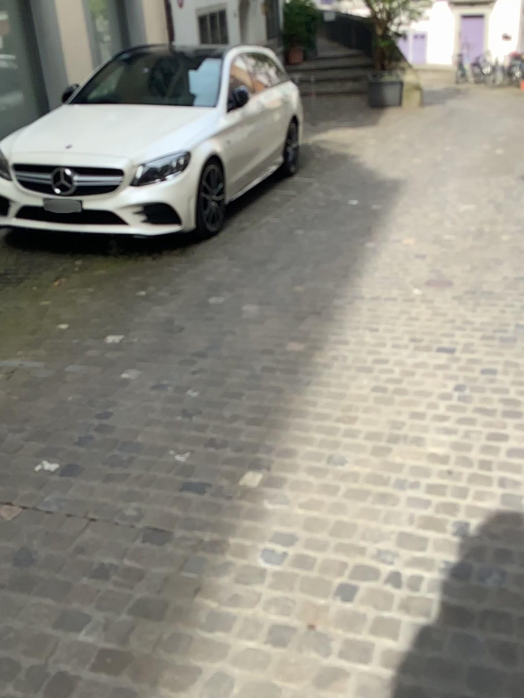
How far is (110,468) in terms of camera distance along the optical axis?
2892mm

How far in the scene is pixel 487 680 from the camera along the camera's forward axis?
1.90 m

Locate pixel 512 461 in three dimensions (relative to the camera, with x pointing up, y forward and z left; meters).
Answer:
(-0.41, 2.78, -0.91)

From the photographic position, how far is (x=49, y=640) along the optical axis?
209 centimetres

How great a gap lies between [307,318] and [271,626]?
7.71 ft

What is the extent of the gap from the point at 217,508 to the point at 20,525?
66 centimetres

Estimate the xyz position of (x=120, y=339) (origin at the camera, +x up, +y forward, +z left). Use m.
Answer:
(0.05, 4.11, 0.76)

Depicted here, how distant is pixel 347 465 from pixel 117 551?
89 centimetres

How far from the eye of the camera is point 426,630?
2.06 metres

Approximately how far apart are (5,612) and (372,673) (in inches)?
40.9

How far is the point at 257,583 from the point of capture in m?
2.26

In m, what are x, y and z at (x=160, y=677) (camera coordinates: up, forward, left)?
(-0.83, 1.96, 0.26)

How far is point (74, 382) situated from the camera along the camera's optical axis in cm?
364

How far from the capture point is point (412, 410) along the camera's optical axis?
10.4 feet

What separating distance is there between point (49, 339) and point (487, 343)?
7.69ft

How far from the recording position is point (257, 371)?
3624 mm

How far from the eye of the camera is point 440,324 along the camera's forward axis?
13.2ft

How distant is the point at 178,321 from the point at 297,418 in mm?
1365
